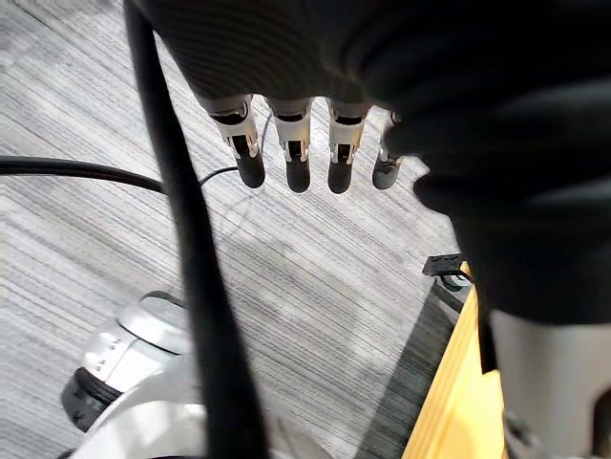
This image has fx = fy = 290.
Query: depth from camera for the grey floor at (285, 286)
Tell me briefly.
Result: Maybe 0.628 metres.
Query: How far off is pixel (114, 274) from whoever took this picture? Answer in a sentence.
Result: It's 0.521 metres away.
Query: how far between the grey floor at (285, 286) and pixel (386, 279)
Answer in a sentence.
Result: It's about 0.257 metres.
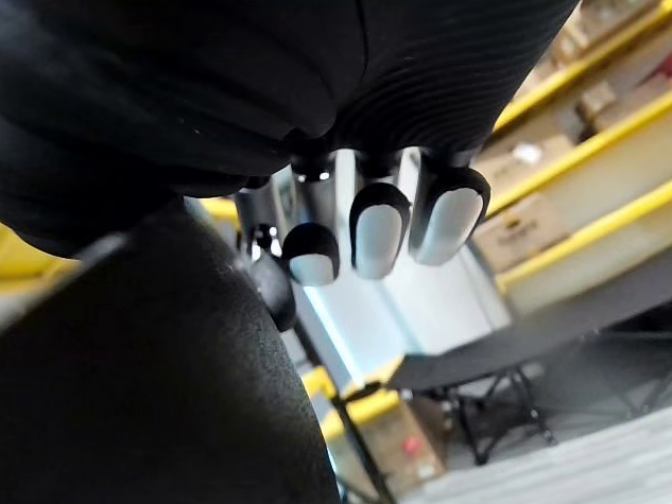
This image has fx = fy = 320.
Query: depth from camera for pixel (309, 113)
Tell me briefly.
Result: Maybe 0.066 metres.
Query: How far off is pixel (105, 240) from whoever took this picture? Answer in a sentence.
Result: It's 0.075 metres away.
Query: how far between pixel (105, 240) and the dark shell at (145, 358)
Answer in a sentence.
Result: It's about 0.041 metres.
